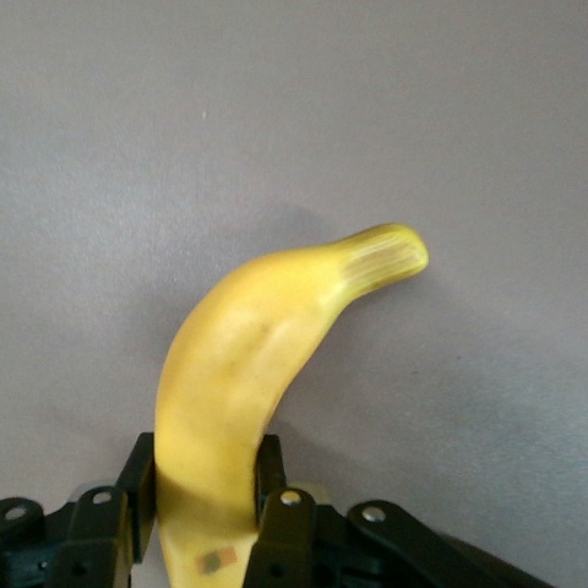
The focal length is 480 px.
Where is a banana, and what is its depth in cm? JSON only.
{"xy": [243, 343], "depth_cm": 13.5}
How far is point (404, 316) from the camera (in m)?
0.177
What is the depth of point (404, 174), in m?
0.178
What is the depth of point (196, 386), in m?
0.135
